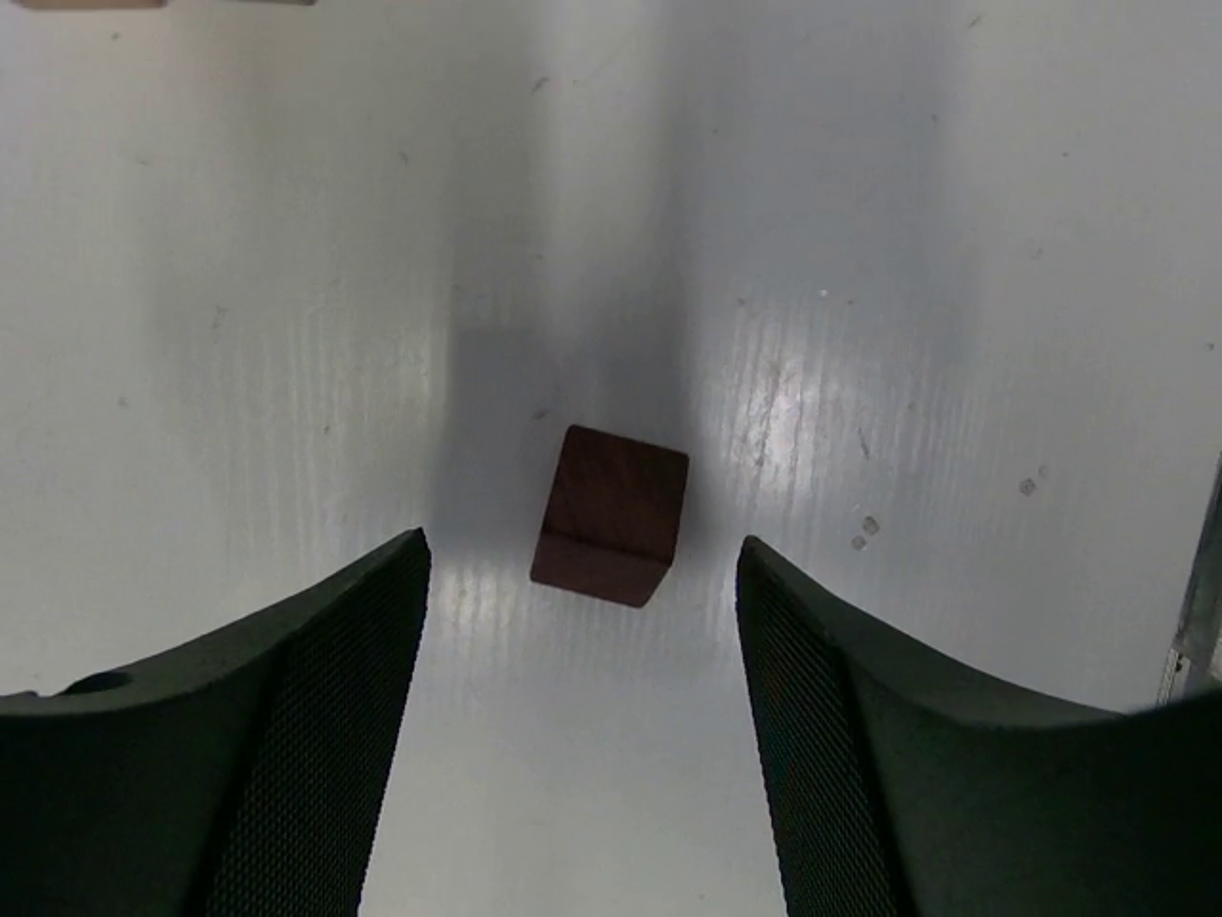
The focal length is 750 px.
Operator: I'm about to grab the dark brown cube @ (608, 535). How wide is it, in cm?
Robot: I'd put it at 3.0 centimeters.
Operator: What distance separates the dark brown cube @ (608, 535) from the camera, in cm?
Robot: 17.0 centimeters, roughly.
